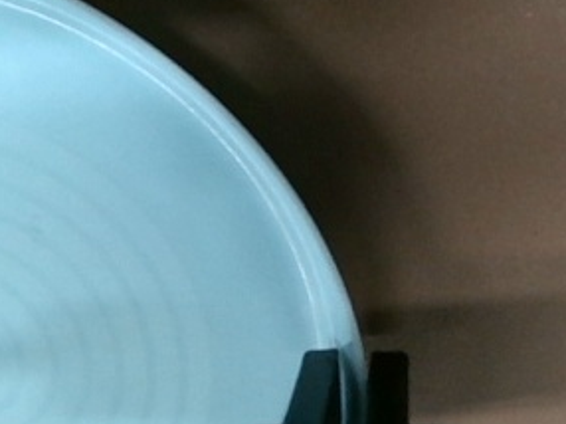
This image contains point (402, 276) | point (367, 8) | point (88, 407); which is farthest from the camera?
point (88, 407)

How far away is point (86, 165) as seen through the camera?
0.158 metres

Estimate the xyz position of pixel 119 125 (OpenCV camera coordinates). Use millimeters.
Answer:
(-31, -17, 153)

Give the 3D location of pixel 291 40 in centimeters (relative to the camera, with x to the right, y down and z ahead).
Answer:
(0.2, -3.2, 14.2)

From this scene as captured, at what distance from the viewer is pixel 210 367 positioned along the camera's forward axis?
175 mm

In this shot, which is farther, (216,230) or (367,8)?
(216,230)

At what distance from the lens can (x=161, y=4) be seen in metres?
0.144

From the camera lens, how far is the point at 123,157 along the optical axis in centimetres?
15.6

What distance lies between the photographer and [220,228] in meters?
0.160

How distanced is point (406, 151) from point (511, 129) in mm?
21

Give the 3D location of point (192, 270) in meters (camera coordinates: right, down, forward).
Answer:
(-0.018, 0.012, 0.165)

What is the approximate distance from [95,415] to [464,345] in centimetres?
8.4

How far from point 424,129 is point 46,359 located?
0.320 ft

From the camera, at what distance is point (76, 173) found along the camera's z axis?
159mm

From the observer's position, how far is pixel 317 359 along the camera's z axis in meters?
0.162

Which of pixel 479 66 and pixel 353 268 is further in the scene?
pixel 353 268

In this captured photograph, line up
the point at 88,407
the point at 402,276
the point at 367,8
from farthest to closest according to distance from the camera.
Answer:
1. the point at 88,407
2. the point at 402,276
3. the point at 367,8

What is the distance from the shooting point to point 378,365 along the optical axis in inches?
6.10

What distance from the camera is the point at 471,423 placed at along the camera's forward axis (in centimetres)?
17.0

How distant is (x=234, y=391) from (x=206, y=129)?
0.061 meters

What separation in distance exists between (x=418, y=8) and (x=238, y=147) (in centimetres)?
4.3
